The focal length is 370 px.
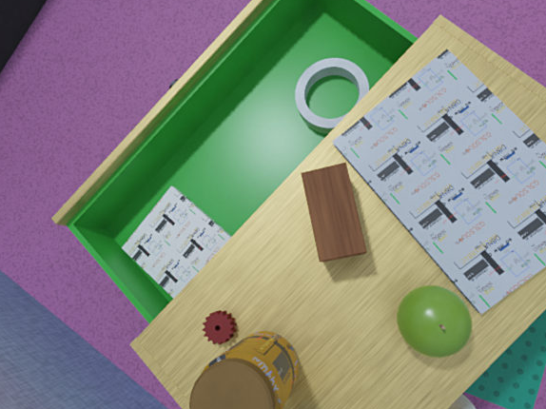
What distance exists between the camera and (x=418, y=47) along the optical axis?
1.408ft

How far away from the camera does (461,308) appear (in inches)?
13.01

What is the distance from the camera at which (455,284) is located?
381 mm

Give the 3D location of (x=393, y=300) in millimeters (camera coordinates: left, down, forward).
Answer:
(-127, 101, 392)

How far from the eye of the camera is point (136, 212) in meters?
0.578

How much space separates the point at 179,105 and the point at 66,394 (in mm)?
582

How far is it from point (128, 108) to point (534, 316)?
72.7cm

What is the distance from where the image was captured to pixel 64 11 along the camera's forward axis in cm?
81.6

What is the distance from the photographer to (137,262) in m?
0.547

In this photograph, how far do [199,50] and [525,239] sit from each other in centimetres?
63.3

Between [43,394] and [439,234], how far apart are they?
715 mm

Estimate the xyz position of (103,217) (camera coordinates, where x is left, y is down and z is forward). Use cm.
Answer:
(25.1, 1.9, 55.8)

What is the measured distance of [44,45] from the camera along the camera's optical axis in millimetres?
813

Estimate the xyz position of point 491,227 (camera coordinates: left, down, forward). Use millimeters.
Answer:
(-220, 24, 375)

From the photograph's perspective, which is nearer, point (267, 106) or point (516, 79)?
point (516, 79)

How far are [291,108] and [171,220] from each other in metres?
0.239

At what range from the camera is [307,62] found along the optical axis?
1.839 feet

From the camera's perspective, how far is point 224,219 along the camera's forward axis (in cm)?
54.8

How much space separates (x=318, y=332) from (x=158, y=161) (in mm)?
339
